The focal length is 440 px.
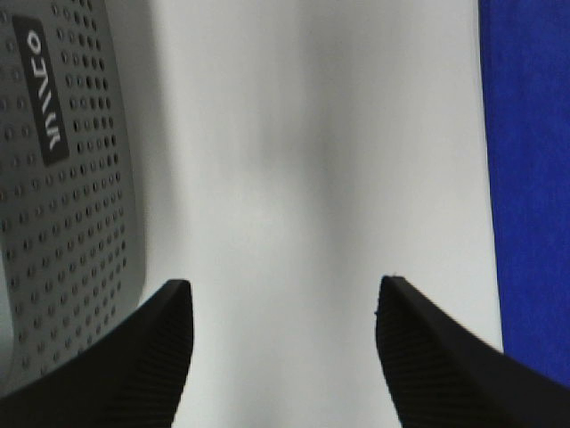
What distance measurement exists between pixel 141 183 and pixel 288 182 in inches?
3.89

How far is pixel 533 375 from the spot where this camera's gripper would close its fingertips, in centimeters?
6.3

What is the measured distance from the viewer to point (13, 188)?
164 mm

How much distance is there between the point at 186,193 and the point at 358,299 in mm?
140

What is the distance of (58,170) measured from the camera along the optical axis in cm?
19.7

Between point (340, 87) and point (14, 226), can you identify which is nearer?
point (14, 226)

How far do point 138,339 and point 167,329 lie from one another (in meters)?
0.011

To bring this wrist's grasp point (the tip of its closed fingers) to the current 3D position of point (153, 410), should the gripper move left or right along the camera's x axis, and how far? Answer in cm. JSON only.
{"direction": "left", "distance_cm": 2.6}

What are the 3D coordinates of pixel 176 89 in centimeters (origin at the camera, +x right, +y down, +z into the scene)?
(-6.9, -6.8, 28.5)

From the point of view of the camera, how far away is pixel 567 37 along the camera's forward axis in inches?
10.68

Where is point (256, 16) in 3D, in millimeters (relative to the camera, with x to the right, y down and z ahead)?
(-17, -111, 275)

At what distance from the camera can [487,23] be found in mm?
271

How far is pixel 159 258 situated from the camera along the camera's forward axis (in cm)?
30.8

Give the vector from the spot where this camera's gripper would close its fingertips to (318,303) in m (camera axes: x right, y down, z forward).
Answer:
(0.025, 0.045, 0.190)

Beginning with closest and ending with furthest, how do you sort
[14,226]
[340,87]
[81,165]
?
[14,226] → [81,165] → [340,87]

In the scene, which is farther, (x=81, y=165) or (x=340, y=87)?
(x=340, y=87)

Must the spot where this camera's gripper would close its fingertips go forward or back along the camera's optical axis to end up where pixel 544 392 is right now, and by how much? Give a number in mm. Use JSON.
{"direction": "back", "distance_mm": 53}

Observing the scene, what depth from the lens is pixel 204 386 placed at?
1.070 ft

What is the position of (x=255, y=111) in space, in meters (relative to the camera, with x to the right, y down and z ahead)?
(-0.018, -0.054, 0.286)

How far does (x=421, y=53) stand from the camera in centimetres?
27.7

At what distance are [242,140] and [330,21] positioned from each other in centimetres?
9.2

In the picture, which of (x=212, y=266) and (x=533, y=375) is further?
(x=212, y=266)

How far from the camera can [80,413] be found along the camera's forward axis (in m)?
0.062

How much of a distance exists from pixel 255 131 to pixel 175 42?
0.075 meters

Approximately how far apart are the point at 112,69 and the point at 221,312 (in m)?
0.176

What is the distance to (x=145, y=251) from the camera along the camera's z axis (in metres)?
0.306

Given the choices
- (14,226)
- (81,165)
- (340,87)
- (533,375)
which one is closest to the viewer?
(533,375)
